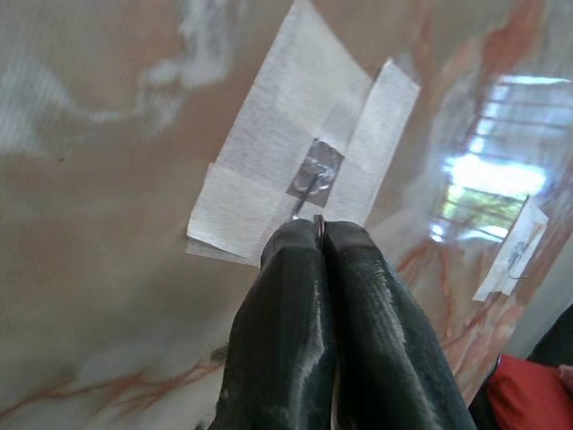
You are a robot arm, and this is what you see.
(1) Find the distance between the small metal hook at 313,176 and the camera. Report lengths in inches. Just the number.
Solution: 5.6
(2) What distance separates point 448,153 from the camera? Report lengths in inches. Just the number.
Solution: 8.0
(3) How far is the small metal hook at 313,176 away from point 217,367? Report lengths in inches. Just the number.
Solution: 3.5
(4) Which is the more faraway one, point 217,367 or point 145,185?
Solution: point 217,367
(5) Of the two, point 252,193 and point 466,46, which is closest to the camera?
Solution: point 252,193
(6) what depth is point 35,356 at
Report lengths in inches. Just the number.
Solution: 4.0
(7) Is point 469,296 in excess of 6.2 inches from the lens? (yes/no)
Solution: yes
